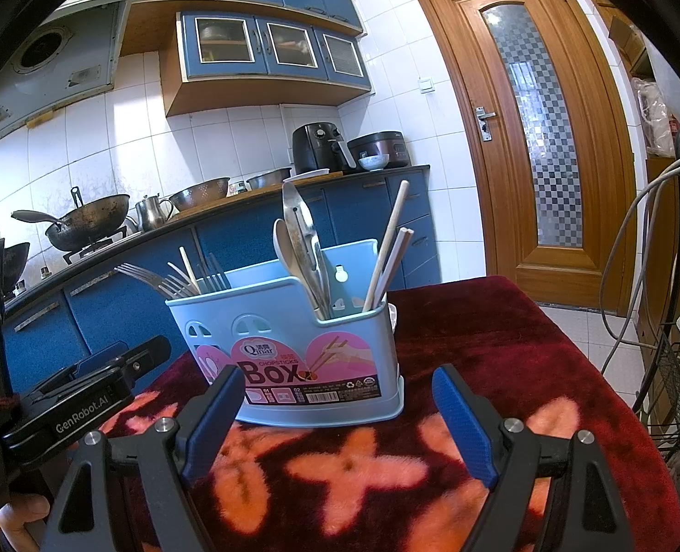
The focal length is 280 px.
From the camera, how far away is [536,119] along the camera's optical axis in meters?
0.94

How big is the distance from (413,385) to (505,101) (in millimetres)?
1415

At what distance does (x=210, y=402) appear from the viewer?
0.263 feet

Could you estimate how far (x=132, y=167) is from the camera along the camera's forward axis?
0.87 metres

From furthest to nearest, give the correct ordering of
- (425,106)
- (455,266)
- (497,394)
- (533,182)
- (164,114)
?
(455,266) > (425,106) > (533,182) > (164,114) > (497,394)

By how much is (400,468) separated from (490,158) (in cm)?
144.0

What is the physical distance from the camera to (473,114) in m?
1.13

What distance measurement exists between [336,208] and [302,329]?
855mm

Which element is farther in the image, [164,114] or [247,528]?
[164,114]

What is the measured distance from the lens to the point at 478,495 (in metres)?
0.12

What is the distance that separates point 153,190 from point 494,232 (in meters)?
1.63

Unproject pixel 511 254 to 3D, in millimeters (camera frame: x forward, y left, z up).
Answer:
(1291, -902, 126)

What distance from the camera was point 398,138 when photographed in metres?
1.33

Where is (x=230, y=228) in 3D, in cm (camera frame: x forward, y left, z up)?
(72.1, 29.8, 13.3)

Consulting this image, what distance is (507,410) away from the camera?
0.602 feet

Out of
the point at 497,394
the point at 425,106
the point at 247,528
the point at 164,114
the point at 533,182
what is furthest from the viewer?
the point at 425,106

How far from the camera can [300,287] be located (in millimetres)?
184

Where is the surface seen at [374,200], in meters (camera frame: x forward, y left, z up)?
(1.154, -0.146, 0.318)

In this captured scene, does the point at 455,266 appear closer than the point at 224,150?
No

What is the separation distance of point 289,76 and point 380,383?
4.327 feet

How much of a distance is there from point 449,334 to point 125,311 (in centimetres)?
67.3

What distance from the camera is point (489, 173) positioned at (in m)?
1.22

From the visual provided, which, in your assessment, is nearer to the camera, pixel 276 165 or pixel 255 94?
pixel 255 94
